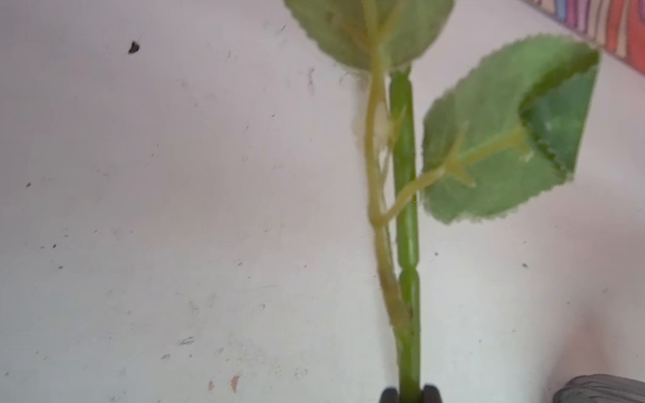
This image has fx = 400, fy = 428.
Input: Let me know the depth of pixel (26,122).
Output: 10.1 inches
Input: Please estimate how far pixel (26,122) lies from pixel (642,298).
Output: 20.2 inches
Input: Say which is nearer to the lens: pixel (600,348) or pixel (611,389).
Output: pixel (611,389)
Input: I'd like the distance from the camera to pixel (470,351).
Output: 11.6 inches
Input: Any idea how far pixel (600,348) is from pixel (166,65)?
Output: 16.2 inches
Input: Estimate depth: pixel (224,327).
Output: 10.0 inches
